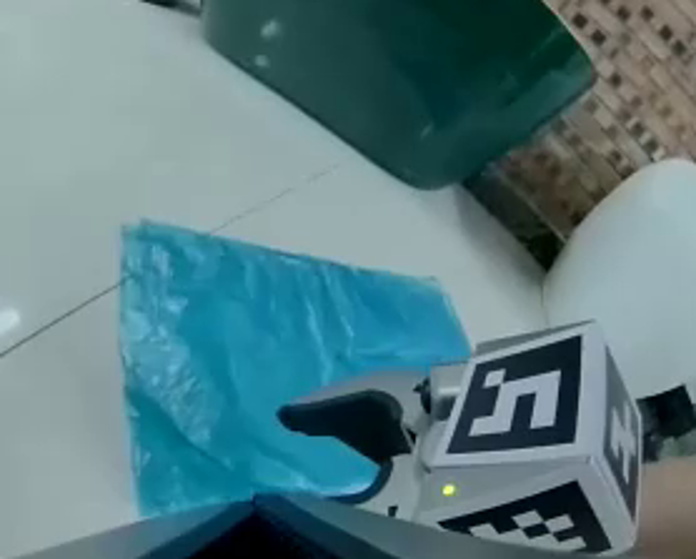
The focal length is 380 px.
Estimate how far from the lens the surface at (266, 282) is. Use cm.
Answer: Maybe 45.0 centimetres.
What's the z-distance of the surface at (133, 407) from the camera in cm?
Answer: It's 26.3 centimetres away.
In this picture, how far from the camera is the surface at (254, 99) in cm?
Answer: 80.2 centimetres.
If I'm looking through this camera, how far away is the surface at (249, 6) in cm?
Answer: Looks like 76.6 centimetres.
